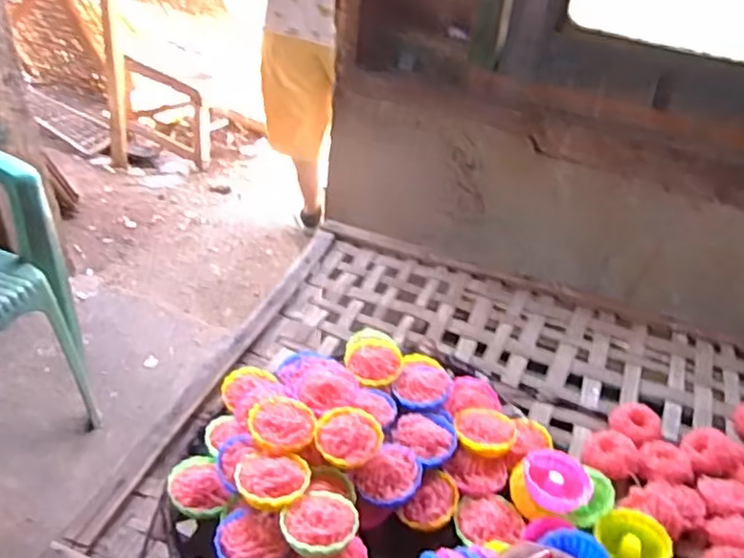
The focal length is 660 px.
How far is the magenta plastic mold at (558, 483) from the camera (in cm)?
60.8
